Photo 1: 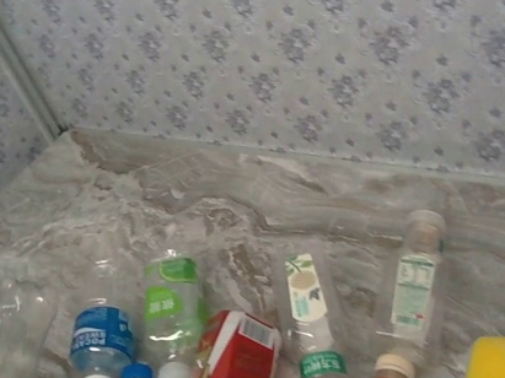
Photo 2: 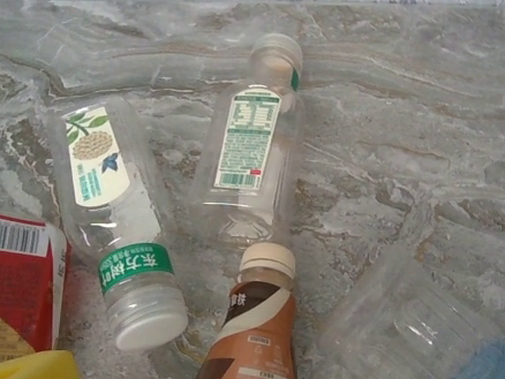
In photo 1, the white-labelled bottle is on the right.
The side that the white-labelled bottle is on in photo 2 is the left.
